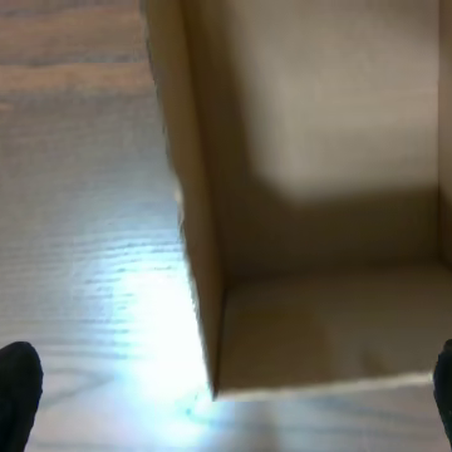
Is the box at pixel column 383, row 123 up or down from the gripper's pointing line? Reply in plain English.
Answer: For pointing at the box at pixel column 383, row 123, the required vertical shift in the gripper's frame is up.
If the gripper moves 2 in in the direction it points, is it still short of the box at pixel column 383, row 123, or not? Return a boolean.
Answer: True
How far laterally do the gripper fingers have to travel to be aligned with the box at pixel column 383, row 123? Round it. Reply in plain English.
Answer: The lateral offset of the box at pixel column 383, row 123 from the gripper fingertips is 3 in to the right.
